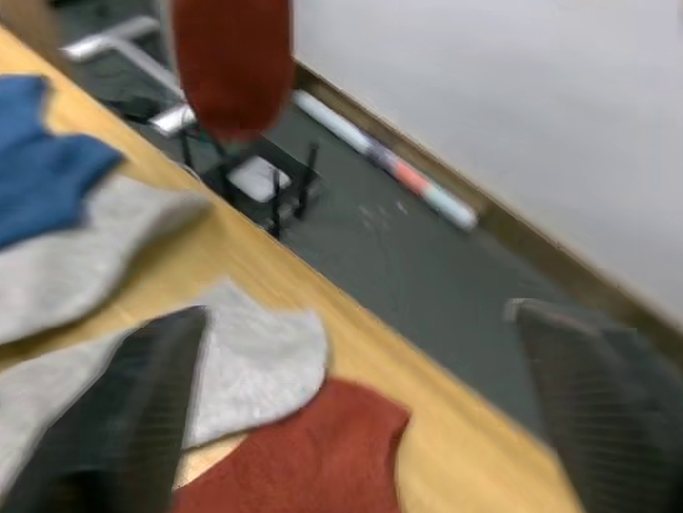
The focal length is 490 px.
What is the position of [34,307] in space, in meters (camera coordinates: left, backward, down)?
(0.177, -0.267, 0.029)

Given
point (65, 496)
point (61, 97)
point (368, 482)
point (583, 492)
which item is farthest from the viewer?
point (61, 97)

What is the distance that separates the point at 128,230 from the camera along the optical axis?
308mm

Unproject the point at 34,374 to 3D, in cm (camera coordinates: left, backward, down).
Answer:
(16.8, -25.3, 6.5)

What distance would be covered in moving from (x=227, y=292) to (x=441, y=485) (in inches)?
6.36

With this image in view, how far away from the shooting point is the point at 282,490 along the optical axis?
23.3 cm

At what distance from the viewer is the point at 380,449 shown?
0.245 m

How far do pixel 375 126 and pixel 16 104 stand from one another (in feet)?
3.301

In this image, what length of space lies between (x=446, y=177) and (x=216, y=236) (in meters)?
0.972

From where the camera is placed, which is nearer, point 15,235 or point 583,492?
point 583,492

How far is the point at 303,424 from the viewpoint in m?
0.252

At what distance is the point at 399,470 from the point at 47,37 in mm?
552

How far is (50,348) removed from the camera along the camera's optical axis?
0.267m

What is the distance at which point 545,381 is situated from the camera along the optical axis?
9.2 centimetres

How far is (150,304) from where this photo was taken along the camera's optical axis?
28.9cm

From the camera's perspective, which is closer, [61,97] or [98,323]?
[98,323]

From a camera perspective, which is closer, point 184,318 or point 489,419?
point 184,318

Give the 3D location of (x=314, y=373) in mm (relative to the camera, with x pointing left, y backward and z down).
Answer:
(15, -266, 64)

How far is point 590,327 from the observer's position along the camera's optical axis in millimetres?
82

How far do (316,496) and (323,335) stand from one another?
0.086 m

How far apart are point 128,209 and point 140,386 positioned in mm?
282

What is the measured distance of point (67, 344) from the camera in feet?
0.883

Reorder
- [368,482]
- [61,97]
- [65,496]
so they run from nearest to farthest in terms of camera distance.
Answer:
[65,496] → [368,482] → [61,97]
